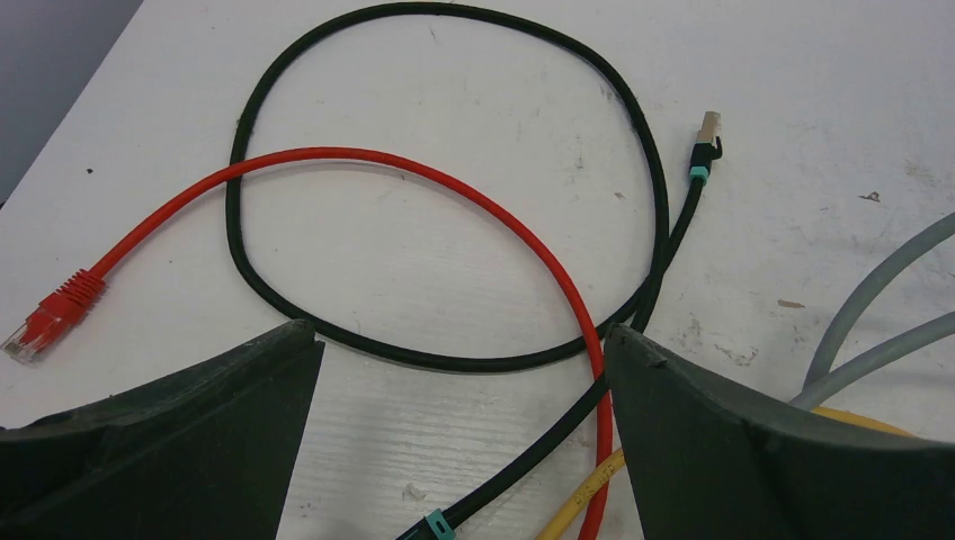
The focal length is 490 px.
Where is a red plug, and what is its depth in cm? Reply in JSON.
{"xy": [64, 306], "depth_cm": 20.8}
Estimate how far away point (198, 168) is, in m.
0.26
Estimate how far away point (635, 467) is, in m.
0.12
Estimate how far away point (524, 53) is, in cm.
30.9
